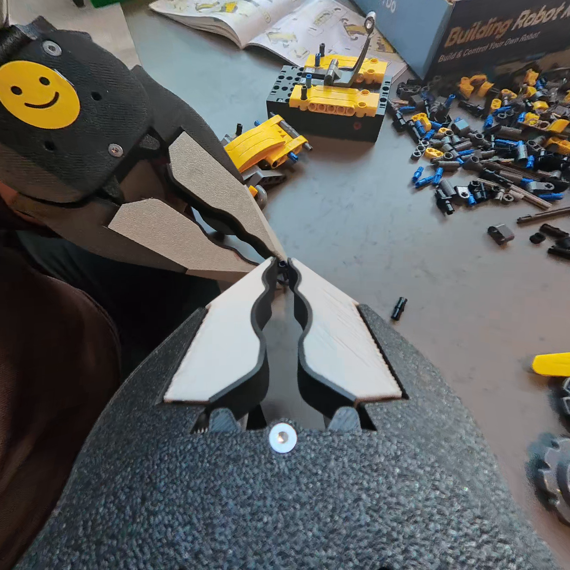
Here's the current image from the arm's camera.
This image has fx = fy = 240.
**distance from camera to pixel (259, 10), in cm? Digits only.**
29.5

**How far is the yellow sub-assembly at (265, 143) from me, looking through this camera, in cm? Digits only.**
18.9

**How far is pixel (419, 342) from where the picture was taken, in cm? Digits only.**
15.2

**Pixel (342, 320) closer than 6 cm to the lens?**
nope

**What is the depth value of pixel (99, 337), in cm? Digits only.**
24.8

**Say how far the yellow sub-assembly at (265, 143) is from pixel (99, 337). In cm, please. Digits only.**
25.1

